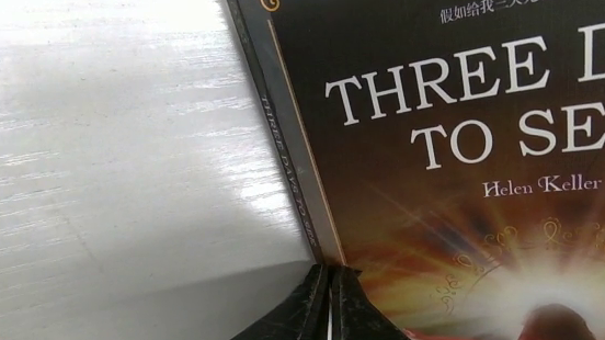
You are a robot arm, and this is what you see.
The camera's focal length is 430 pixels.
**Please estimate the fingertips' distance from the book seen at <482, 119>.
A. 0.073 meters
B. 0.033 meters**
A

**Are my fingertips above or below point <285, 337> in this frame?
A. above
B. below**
A

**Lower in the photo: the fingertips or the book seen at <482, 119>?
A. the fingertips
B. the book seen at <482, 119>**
A

